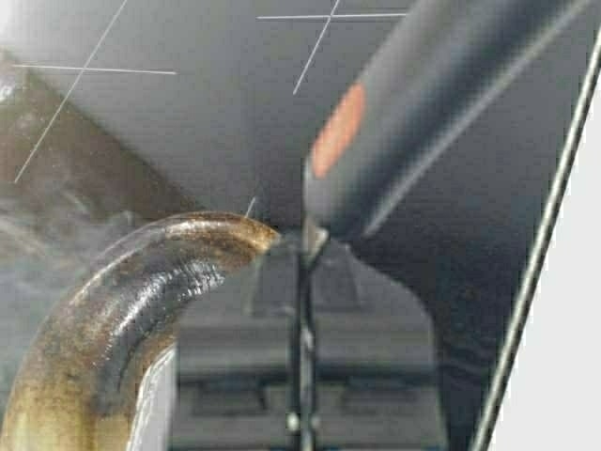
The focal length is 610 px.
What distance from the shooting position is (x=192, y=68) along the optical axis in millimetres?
392

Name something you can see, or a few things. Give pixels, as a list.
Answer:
- dark spatula handle [441, 104]

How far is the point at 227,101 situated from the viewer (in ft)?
1.231

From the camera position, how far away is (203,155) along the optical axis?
0.364 metres
